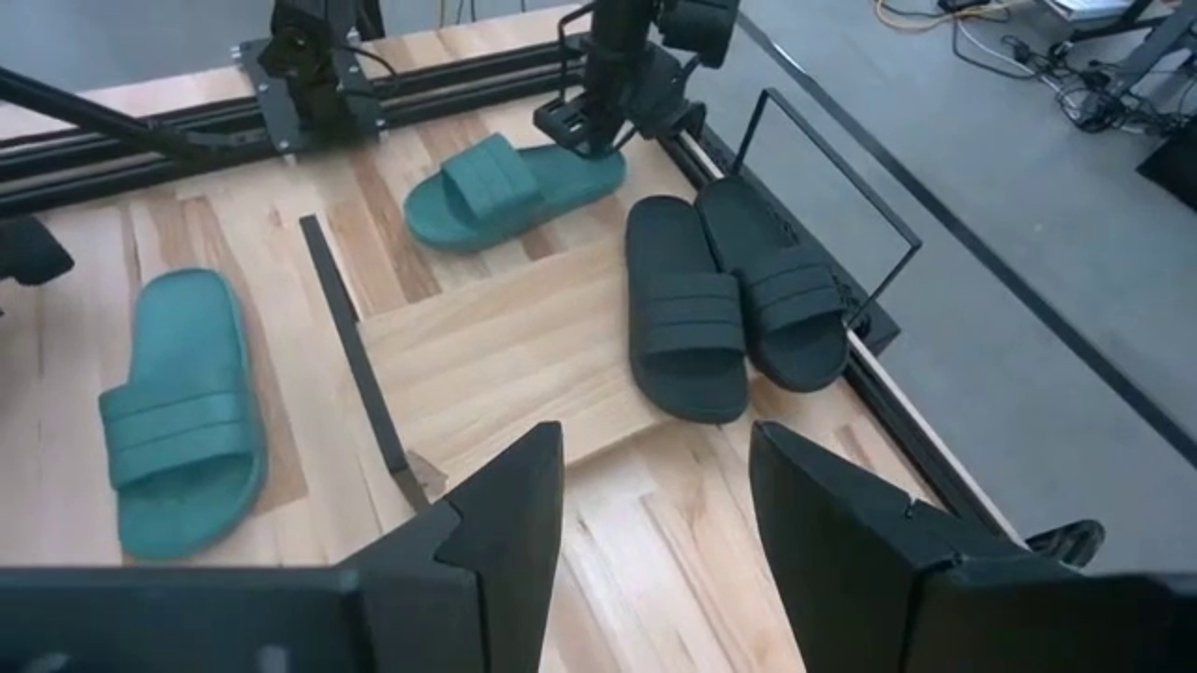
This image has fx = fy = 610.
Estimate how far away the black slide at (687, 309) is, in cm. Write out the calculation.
Actual span ≈ 9.2 cm
Opposite edges: (631, 314), (739, 306)
Span in pixels = sqrt((739 - 631)^2 + (314 - 306)^2) = 108 px
Distance = focal length * actual span / span in pixels = 610 * 9.2 / 108 = 52.0 cm
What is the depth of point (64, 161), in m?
0.63
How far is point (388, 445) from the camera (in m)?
0.34
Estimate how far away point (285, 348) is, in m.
0.56
